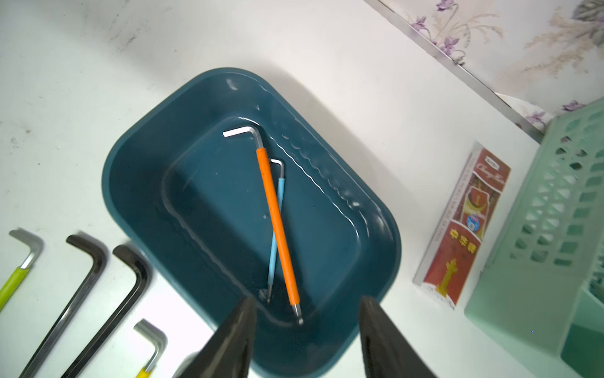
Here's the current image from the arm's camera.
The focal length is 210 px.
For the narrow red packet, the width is 5.5 centimeters.
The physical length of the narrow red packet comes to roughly 19.8 centimeters.
